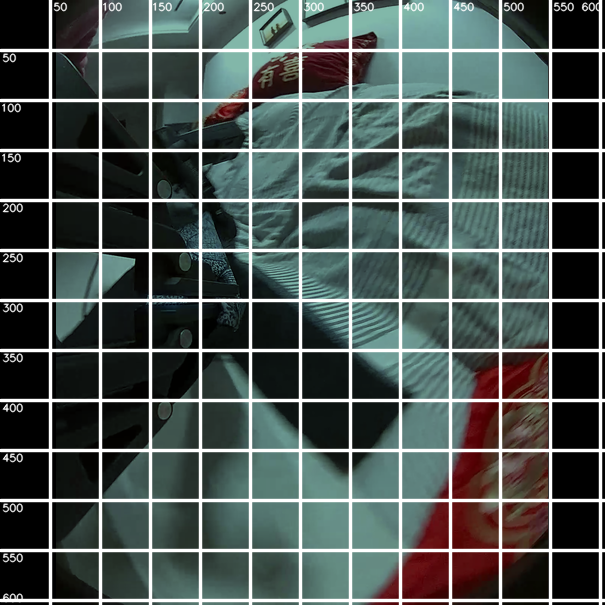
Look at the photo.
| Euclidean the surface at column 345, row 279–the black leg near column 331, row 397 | 0.264 m |
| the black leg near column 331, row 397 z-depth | 0.211 m |
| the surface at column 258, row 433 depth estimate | 0.166 m |
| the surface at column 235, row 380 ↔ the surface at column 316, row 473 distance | 0.114 m |
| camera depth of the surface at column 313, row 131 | 0.555 m |
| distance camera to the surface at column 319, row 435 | 0.172 m |
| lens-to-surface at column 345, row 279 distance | 0.433 m |
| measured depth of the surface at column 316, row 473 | 0.140 m |
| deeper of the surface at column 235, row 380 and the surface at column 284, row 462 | the surface at column 235, row 380 |
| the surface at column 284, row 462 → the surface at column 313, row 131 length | 0.738 m |
